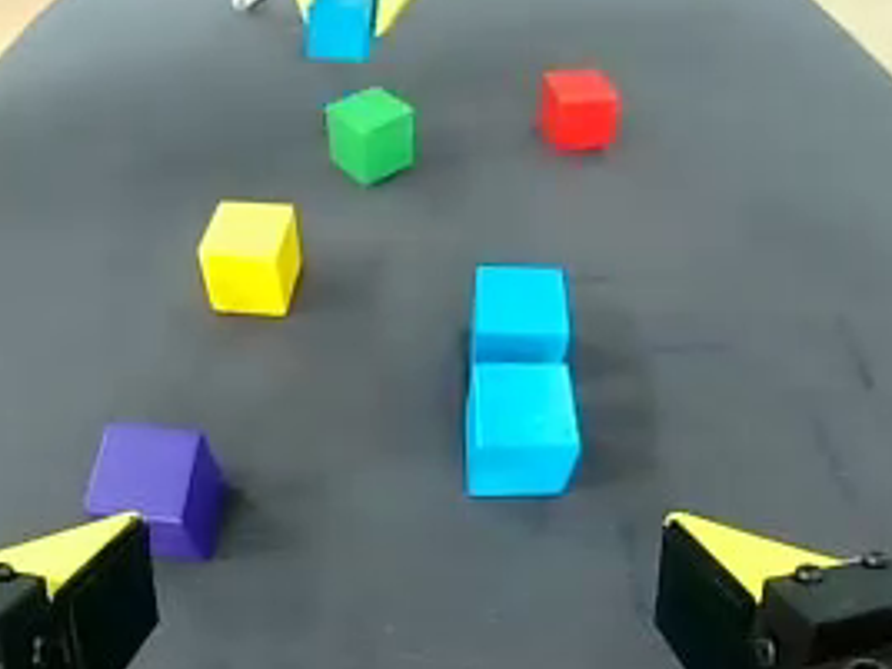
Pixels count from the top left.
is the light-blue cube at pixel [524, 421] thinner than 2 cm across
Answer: No
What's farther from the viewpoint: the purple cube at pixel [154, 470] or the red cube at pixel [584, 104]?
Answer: The red cube, by depth.
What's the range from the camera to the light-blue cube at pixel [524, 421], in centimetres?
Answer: 19.7 cm or so.
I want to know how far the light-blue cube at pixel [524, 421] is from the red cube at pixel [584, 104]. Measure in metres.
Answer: Just about 0.189 m.
